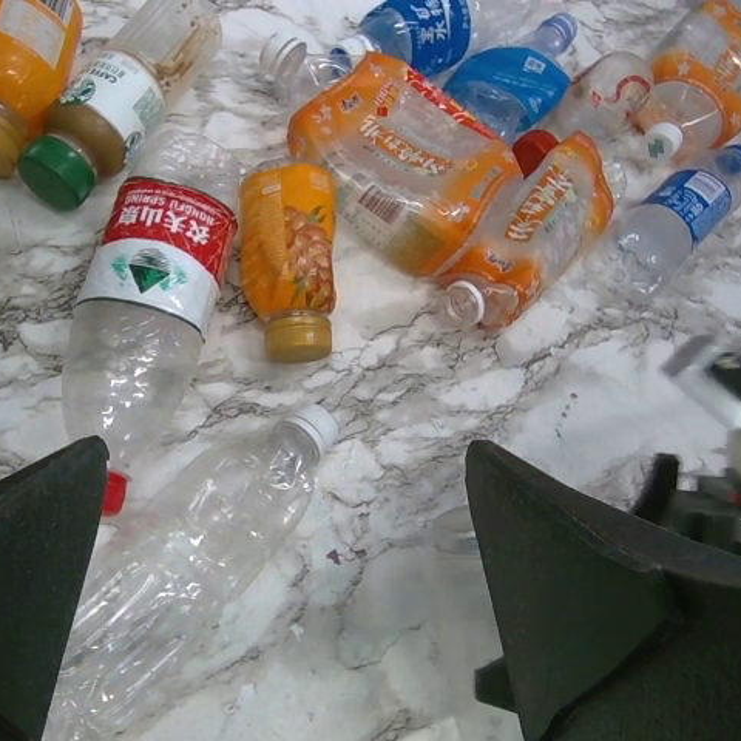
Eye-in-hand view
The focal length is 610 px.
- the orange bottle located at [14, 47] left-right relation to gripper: left
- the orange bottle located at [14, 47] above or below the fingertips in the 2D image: above
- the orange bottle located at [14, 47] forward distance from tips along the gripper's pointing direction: 27.2 cm
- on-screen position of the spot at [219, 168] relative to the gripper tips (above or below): above
